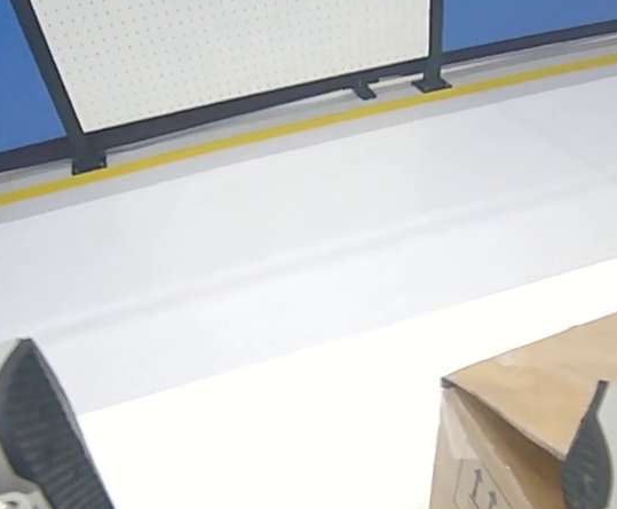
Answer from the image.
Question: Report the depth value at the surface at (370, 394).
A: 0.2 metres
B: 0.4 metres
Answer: B: 0.4 metres

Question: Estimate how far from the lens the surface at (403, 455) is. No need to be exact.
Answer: 0.4 metres

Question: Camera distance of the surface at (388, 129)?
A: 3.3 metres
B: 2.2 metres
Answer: B: 2.2 metres

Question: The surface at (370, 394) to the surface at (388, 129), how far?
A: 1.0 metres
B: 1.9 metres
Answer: B: 1.9 metres

